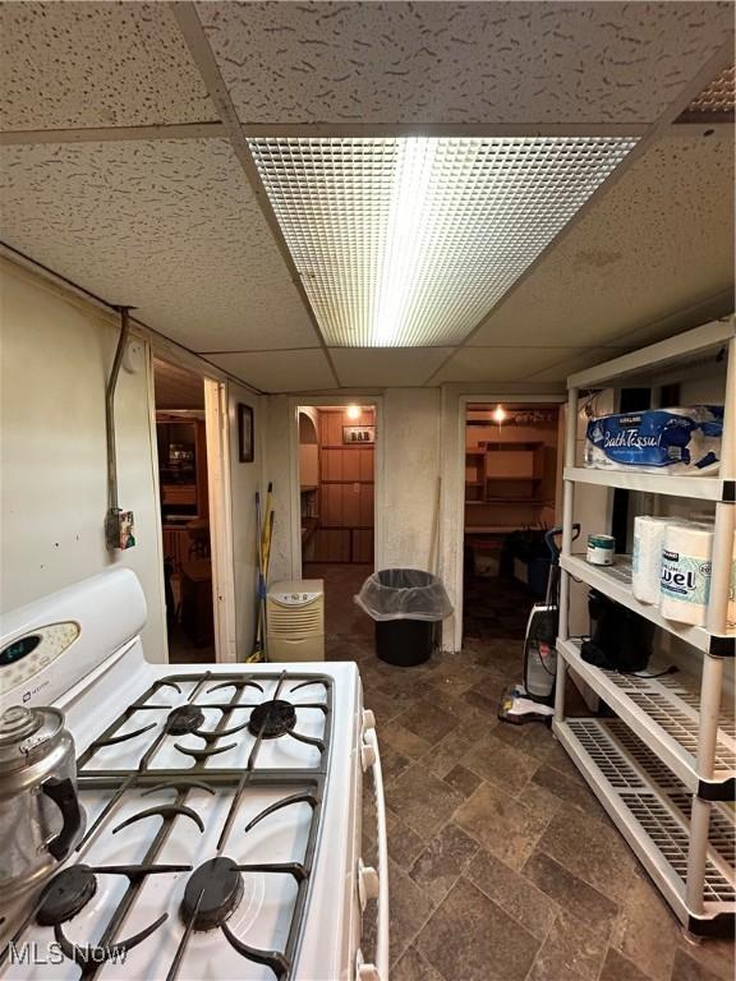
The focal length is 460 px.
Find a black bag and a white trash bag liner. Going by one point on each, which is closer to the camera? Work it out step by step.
Black bag: at (616, 636), depth ≈ 164.8 cm
White trash bag liner: at (404, 595), depth ≈ 240.4 cm
Depths: 164.8 < 240.4
Answer: black bag
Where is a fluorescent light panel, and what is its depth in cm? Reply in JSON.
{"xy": [422, 225], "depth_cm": 89.6}
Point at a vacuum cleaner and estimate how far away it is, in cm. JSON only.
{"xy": [539, 649], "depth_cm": 204.0}
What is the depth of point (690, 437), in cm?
125.5
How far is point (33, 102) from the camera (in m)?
0.647
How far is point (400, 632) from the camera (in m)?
2.398
